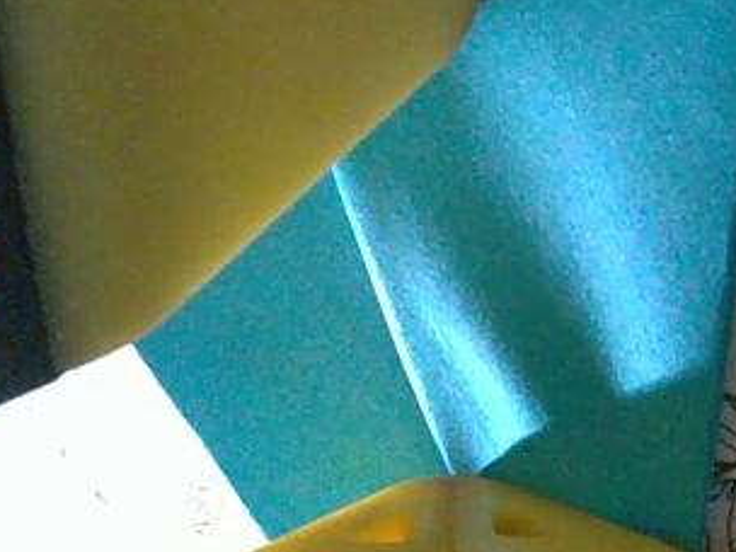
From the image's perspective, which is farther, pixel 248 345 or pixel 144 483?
pixel 144 483

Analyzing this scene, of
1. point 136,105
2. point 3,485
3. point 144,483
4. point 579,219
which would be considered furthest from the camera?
point 3,485

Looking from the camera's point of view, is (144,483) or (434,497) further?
(144,483)

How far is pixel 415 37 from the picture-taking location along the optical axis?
6.4cm

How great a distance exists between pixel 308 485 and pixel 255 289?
24 millimetres

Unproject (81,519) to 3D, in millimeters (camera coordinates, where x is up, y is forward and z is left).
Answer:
(-36, 150, 43)

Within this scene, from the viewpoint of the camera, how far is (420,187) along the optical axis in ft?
0.269

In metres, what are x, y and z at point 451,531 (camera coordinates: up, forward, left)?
(-0.021, 0.081, -0.007)

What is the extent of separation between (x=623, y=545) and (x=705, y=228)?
27 millimetres

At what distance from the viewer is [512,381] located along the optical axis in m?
0.084

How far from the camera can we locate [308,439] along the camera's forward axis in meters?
0.106

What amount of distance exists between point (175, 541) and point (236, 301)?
0.046 m

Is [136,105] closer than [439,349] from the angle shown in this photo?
Yes

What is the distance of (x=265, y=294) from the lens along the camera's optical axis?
0.101 meters

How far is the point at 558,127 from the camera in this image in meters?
0.071

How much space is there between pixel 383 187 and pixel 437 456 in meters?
0.028

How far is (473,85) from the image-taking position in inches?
2.93

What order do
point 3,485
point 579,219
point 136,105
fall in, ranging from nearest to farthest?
1. point 136,105
2. point 579,219
3. point 3,485

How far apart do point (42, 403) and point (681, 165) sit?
0.351 feet

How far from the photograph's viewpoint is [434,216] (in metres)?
0.082

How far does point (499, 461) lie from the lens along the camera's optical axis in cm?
8.9

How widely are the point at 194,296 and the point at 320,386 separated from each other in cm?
1.9

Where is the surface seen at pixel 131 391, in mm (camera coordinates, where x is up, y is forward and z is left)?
(-14, 127, 30)
